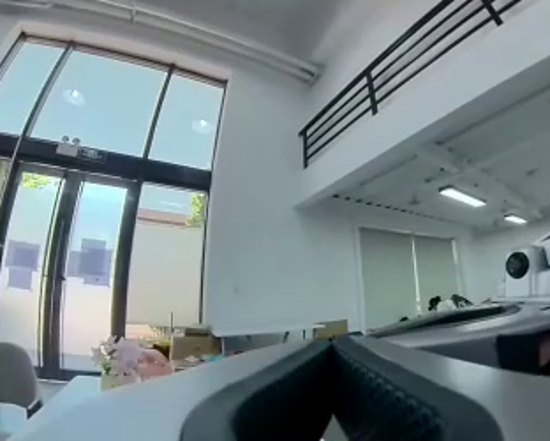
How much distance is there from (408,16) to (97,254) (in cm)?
460.6

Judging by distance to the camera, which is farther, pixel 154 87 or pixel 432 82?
pixel 154 87

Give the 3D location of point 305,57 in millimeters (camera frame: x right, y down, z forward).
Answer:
(455, -2877, 4221)

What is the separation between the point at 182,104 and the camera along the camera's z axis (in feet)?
12.632

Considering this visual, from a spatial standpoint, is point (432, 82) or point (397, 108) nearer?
point (432, 82)

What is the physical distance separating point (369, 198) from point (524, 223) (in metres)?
3.868

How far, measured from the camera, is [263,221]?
3605 millimetres

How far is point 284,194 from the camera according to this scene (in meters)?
3.828

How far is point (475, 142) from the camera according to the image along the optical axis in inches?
92.29

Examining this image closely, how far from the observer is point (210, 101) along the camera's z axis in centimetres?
405.6

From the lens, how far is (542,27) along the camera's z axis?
37.14 inches

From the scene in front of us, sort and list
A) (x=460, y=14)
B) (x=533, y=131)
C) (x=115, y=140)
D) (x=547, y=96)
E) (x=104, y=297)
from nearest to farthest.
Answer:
(x=547, y=96) < (x=460, y=14) < (x=533, y=131) < (x=104, y=297) < (x=115, y=140)

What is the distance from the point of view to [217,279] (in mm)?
3186

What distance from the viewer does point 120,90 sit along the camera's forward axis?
137.15 inches

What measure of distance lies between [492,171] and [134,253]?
4903 mm

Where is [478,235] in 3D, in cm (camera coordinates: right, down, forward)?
(486.3, 39.4, 522.9)

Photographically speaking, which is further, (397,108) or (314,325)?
(314,325)

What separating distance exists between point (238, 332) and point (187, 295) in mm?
911

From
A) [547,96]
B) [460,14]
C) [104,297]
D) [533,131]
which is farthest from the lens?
[104,297]

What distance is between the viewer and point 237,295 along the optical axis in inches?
126.39

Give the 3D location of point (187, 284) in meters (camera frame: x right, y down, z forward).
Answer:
(-1.109, 0.804, 3.326)

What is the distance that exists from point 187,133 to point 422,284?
16.634 ft

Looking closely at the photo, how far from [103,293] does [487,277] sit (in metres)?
7.134
